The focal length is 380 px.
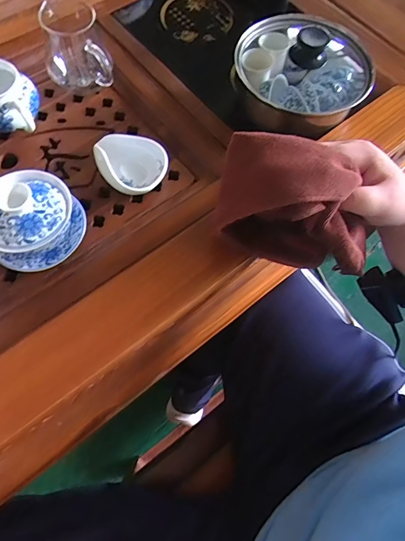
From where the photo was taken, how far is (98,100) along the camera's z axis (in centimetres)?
51.4

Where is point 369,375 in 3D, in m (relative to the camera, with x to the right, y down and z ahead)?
(0.231, 0.146, 0.525)

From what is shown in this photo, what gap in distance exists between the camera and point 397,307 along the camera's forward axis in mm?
444

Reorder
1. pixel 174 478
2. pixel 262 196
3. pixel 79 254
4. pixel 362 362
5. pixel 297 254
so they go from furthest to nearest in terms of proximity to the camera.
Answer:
pixel 174 478
pixel 362 362
pixel 79 254
pixel 297 254
pixel 262 196

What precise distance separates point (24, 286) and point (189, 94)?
12.57 inches

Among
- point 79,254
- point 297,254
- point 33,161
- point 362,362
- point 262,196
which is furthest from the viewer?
point 362,362

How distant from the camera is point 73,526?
1.522 ft

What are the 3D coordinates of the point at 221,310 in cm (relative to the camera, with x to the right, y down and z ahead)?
(2.7, 5.7, 53.7)

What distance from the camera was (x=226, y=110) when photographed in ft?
2.118

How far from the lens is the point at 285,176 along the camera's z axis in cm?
31.4

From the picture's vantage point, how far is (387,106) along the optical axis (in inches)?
18.91

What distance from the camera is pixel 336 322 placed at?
56.9cm

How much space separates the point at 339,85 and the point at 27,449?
547 mm

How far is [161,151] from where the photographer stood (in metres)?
0.449

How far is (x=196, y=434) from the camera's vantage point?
64.4 cm

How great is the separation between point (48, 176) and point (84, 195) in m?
0.060

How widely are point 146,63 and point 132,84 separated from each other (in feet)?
0.127

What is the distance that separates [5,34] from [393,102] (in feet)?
1.699

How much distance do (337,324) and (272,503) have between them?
0.261 metres

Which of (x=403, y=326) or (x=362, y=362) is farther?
(x=362, y=362)

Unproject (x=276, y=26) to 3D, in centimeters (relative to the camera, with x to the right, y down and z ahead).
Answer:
(9.2, -30.4, 47.3)

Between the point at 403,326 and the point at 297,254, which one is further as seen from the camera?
the point at 403,326

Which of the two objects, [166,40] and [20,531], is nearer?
[20,531]
